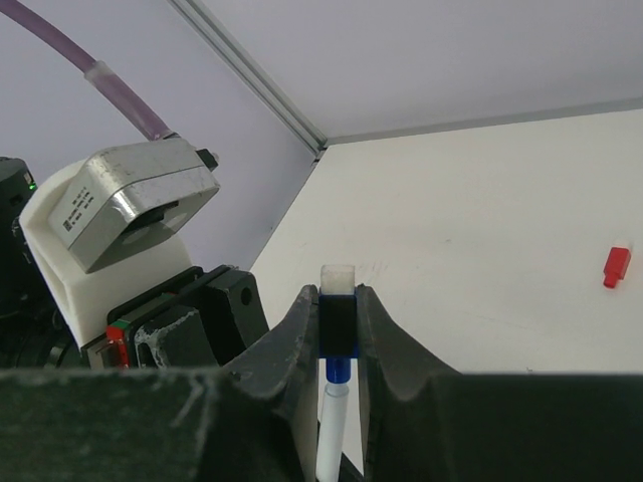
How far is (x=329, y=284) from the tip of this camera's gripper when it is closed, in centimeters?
1.1

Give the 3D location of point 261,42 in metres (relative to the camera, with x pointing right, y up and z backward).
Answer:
(-0.094, 0.314, -0.692)

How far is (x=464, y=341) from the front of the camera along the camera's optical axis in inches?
15.51

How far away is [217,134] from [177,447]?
774 mm

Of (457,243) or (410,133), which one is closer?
(457,243)

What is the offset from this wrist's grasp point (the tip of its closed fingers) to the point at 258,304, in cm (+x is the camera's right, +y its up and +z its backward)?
(-3.5, -0.9, -4.6)

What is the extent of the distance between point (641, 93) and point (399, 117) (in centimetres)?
32.4

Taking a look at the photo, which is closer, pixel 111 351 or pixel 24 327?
pixel 111 351

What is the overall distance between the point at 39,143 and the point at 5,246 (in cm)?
51.5

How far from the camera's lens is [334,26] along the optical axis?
0.58m

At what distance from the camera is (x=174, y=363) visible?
0.489 ft

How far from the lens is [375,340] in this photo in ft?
0.31

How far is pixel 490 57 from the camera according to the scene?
49.2 cm

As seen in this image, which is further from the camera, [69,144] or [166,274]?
[69,144]

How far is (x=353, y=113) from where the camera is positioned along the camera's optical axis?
72.6 centimetres

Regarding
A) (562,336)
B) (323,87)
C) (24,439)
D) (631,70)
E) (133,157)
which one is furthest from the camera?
(323,87)

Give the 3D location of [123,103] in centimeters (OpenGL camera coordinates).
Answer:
(-7.8, 5.4, -17.4)

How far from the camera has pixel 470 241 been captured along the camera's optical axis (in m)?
0.46

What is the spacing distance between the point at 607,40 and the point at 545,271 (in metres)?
0.23

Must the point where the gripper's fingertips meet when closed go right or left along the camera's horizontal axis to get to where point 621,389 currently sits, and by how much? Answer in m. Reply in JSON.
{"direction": "right", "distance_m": 0.017}

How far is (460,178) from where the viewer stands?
525 mm

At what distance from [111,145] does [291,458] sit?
69.4 centimetres

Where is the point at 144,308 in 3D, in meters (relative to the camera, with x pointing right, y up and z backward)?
(-0.064, -0.025, -0.161)

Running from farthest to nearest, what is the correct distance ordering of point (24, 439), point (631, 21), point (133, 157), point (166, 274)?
point (631, 21)
point (166, 274)
point (133, 157)
point (24, 439)

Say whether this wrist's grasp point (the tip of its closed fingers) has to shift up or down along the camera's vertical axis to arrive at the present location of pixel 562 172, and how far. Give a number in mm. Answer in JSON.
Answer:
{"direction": "up", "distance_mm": 90}

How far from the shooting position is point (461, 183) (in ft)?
1.70

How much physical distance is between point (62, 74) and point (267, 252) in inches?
14.95
